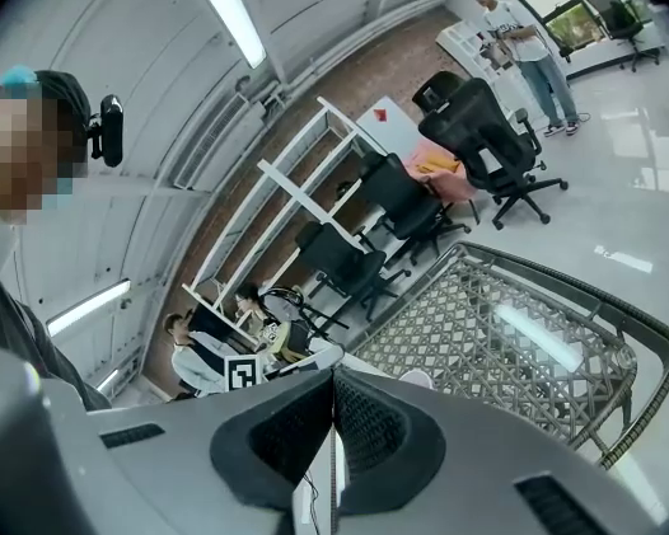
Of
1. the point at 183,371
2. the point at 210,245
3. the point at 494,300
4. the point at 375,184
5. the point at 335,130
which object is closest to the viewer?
the point at 494,300

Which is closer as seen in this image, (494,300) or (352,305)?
(494,300)

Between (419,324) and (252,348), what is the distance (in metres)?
3.232

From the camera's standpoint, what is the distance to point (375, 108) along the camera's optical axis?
181.5cm

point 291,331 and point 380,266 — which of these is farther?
point 380,266

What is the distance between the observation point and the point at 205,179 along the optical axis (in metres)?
2.109

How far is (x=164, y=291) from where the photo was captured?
9.557ft

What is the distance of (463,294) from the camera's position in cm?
42.4

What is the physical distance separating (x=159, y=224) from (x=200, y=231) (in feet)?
2.069

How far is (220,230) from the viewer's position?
2696 millimetres

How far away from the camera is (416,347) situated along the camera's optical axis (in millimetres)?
430

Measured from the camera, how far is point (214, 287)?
112.81 inches

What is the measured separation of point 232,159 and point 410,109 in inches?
101.96

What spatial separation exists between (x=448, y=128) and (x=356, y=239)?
1.404 m

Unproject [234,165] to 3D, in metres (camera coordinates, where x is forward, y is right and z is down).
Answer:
(2.386, -1.392, -1.441)

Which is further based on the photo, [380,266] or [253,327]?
[253,327]

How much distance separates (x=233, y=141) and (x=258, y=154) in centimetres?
46.1

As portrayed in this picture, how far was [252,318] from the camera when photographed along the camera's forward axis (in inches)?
98.01

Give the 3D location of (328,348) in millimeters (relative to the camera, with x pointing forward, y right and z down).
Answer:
(275, -9, 123)

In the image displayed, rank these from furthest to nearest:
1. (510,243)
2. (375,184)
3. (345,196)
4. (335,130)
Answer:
(335,130)
(345,196)
(375,184)
(510,243)

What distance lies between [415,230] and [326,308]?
5.147 ft

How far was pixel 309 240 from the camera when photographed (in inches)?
79.11

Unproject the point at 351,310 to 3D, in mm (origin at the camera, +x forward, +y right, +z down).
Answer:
(2324, 211, 532)
